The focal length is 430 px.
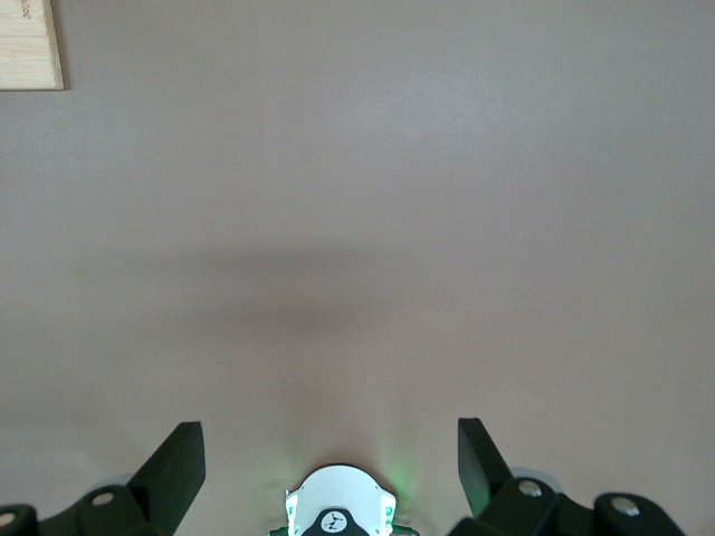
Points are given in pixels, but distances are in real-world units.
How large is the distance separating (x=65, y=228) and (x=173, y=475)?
66.5cm

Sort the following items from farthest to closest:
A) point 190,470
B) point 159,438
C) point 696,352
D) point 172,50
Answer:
point 159,438
point 696,352
point 172,50
point 190,470

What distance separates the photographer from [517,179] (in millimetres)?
613

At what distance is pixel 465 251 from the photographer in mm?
640

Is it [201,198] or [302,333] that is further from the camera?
[302,333]

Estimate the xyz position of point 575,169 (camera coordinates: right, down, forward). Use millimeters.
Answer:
(305, -142, 607)

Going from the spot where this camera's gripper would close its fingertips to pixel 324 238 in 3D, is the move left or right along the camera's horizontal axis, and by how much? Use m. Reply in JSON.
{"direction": "left", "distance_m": 0.042}

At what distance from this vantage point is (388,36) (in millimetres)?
574

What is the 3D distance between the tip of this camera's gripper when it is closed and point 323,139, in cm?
50.8

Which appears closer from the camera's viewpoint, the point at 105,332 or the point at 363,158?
the point at 363,158

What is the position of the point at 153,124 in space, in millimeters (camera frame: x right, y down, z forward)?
(-293, -206, 609)

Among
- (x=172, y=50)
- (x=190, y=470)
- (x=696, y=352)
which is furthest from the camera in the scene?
(x=696, y=352)

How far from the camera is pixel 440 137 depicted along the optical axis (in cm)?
60.3

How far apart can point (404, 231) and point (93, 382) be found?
567mm

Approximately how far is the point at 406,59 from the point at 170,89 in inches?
12.93

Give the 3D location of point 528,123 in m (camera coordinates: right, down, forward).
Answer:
(0.233, -0.203, 0.595)

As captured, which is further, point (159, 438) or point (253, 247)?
point (159, 438)

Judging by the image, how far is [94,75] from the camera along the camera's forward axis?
0.59 meters

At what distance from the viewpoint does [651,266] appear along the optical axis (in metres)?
0.64

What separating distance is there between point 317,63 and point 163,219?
318 millimetres

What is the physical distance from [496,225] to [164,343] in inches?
21.52

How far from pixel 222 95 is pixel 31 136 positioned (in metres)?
0.29

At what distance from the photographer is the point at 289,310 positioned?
26.37 inches

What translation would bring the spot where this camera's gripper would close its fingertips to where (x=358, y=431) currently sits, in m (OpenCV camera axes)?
(0.007, 0.209, 0.553)

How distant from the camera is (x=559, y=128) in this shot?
0.59 m

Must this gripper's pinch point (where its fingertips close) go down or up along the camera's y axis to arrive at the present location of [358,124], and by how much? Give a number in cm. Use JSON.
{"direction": "up", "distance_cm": 26.2}

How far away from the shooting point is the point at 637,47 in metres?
0.57
